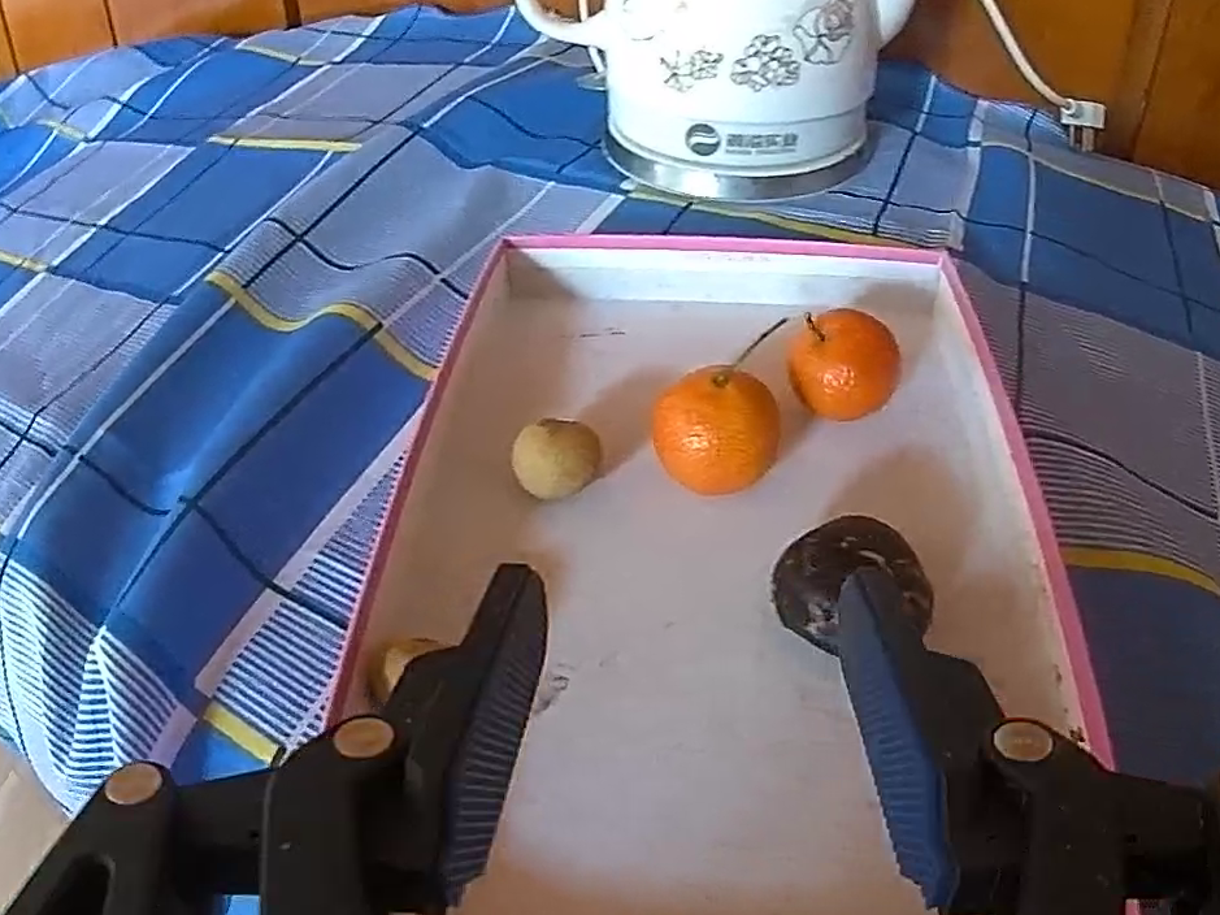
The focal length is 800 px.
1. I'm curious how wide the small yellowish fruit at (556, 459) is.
That'd be about 2.9 centimetres.
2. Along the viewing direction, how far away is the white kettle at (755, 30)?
Maybe 35.1 centimetres.
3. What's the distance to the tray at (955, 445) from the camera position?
Roughly 27.3 centimetres from the viewpoint.
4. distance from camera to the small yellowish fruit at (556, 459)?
Looks like 24.3 centimetres.
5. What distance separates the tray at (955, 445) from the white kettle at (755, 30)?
Roughly 21.3 centimetres in a straight line.
